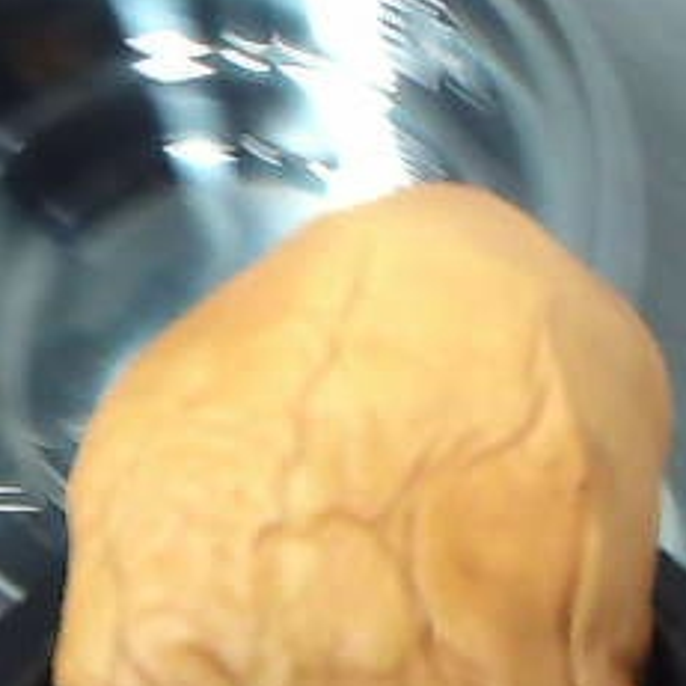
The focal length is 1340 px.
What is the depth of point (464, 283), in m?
0.100
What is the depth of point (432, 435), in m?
0.094
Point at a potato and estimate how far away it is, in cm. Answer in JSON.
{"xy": [360, 604], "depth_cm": 9.0}
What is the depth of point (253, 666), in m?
0.089
